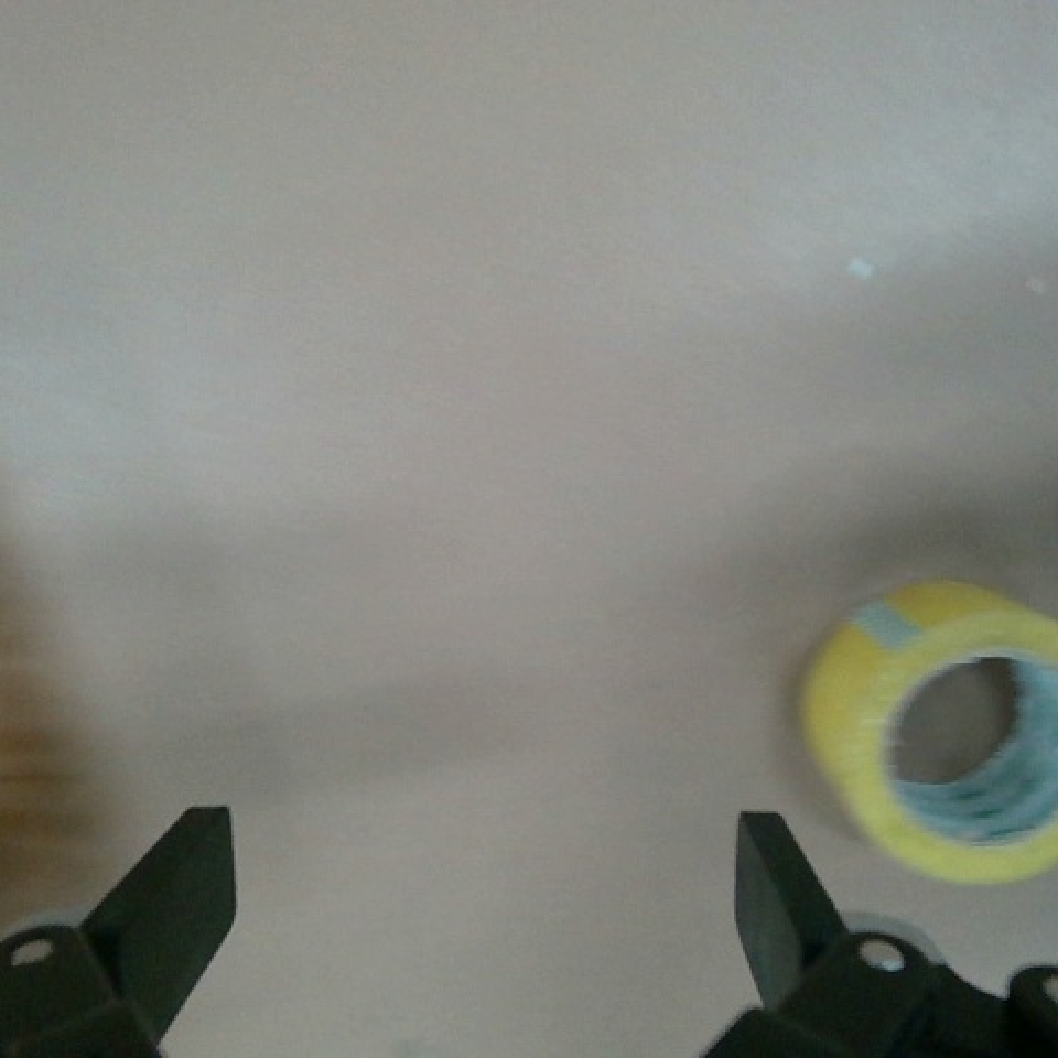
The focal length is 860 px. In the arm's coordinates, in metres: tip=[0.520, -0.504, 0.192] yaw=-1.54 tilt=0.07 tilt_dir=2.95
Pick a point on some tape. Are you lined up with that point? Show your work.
Tape: pixel (999, 825)
Going straight down, the gripper lands at: (521, 614)
Error right in the picture ≈ 0.185 m
Error up in the picture ≈ -0.077 m
Picture right, in the arm's axes = (cos(yaw), sin(yaw)) = (cos(-1.54), sin(-1.54)) = (0.031, -1.000)
Picture up, in the arm's axes = (-sin(yaw), cos(yaw)) = (1.000, 0.031)
Move = error right * picture right + error up * picture up = 0.185 * (0.031, -1.000) + (-0.077) * (1.000, 0.031) = (-0.071, -0.187) m
New position = tip + move = (0.520, -0.504) + (-0.071, -0.187) = (0.449, -0.691) m
Length of the move = sqrt((-0.071)^2 + (-0.187)^2) = 0.200 m
Lined up (within 0.02 m)? 0.200 >= 0.02, so no
